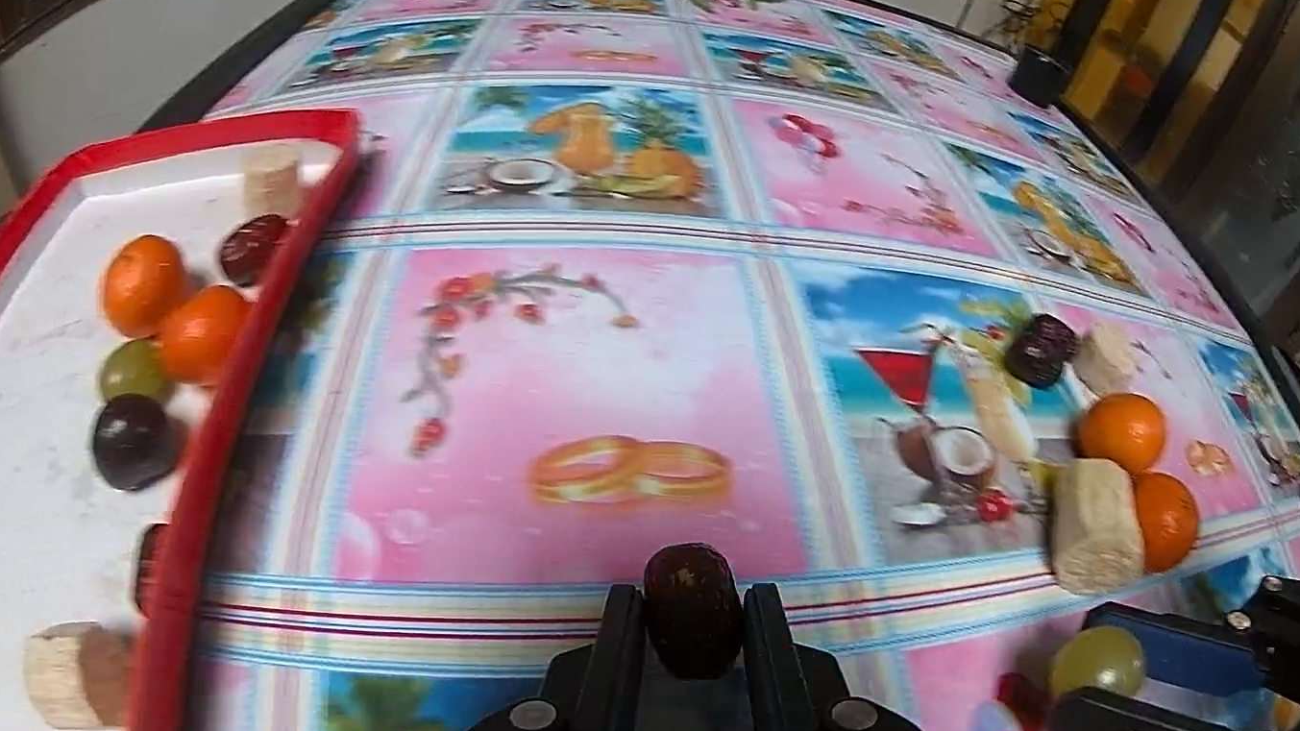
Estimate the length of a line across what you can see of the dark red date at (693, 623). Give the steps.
True size: about 3.0 cm
Opposite edges: (693, 543), (693, 679)
Size in the image = 679 - 543 = 136 px
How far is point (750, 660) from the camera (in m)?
0.103
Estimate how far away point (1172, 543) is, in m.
0.154
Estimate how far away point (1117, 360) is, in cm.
21.0
